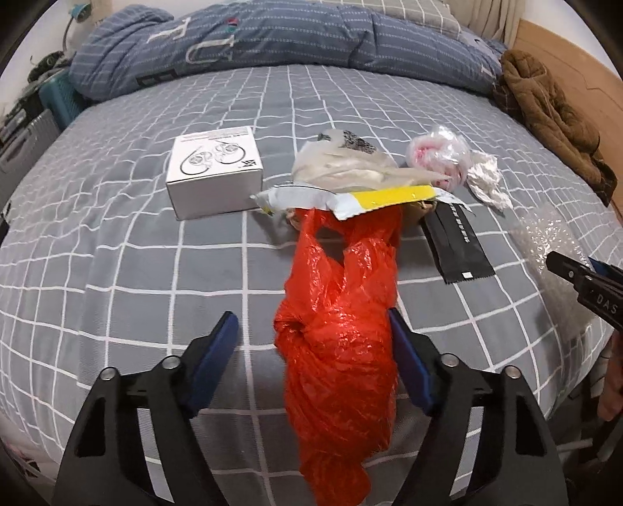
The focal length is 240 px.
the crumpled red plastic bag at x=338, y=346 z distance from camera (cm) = 7.8
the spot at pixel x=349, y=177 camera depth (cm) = 14.6
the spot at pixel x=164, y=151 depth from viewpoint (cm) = 23.3
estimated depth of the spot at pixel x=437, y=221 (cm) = 18.1
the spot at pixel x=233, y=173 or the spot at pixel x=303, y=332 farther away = spot at pixel x=233, y=173
